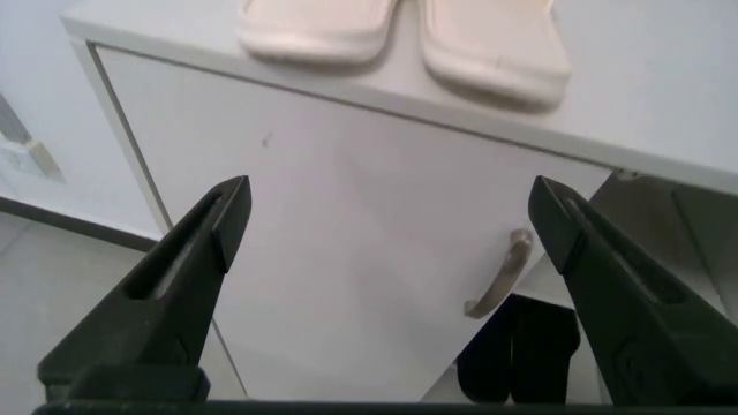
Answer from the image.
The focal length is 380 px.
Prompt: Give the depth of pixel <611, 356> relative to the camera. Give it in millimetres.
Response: 86 mm

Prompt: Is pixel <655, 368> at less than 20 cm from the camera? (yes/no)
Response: yes

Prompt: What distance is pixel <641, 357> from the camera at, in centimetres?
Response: 7.8 cm

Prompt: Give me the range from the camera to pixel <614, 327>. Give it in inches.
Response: 3.4 in

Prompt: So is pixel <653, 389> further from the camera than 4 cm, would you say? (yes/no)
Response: yes

